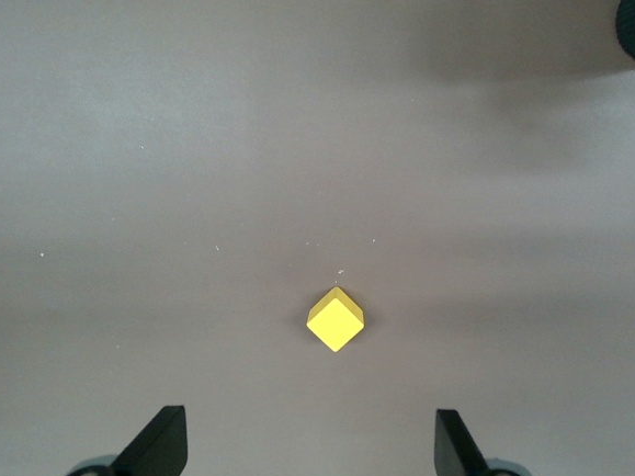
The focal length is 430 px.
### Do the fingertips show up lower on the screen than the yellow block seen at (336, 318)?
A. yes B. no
A. yes

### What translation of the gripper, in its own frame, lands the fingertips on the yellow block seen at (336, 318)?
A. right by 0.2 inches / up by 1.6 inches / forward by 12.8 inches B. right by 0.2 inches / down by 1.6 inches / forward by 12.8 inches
B. right by 0.2 inches / down by 1.6 inches / forward by 12.8 inches

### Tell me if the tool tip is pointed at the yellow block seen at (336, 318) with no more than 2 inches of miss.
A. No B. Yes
B. Yes

